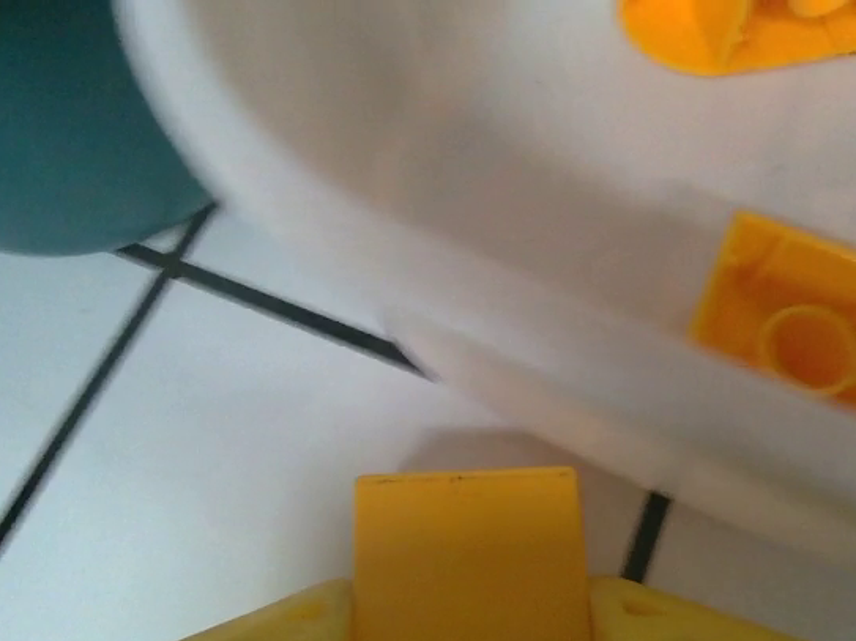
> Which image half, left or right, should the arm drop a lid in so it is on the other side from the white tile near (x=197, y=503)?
right
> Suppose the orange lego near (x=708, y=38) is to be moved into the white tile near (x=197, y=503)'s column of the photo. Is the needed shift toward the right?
no
